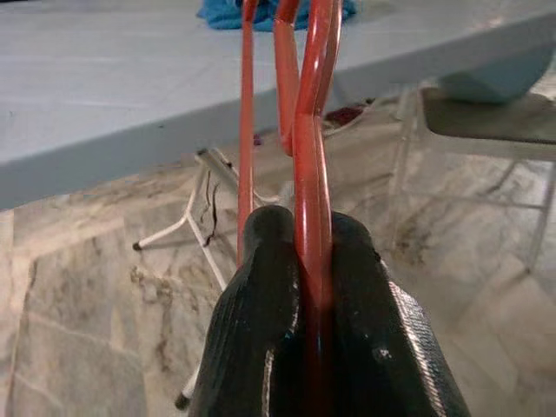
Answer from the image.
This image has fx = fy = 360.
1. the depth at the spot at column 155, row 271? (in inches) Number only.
41.6
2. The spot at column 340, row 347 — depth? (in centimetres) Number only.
6.1
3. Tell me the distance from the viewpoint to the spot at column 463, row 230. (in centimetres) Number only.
114.0
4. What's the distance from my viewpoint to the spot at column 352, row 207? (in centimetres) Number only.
124.6
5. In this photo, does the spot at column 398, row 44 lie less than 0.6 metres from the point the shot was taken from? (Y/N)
Y.
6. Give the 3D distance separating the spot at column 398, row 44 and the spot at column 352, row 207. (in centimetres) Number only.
90.6
